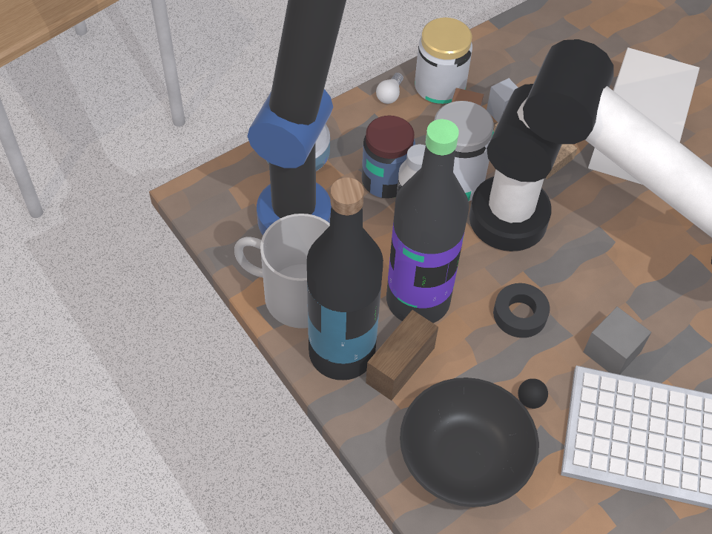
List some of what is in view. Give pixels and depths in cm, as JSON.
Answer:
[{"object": "mug", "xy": [288, 260], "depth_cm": 124.6}, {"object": "bottle", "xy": [428, 231], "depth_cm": 106.4}]

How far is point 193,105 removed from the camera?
7.927 ft

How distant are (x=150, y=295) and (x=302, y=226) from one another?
3.329 ft

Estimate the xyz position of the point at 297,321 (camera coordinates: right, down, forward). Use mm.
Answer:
(-67, 62, 1204)

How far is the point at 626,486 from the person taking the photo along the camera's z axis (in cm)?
111.0

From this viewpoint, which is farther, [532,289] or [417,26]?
[417,26]

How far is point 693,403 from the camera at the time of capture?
3.800ft

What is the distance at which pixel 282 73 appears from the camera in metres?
1.05

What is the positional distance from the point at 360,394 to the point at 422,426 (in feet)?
0.27

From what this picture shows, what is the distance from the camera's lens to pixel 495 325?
122.5 centimetres

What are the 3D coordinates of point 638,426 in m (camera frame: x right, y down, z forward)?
(0.306, 0.172, 1.142)

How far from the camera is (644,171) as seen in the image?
1086 mm

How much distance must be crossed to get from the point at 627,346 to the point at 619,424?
86mm

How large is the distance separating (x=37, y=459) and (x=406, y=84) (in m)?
1.03

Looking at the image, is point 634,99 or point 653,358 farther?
point 634,99

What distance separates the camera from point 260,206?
4.152 feet

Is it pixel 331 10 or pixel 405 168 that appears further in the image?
pixel 405 168

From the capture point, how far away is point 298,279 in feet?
3.71
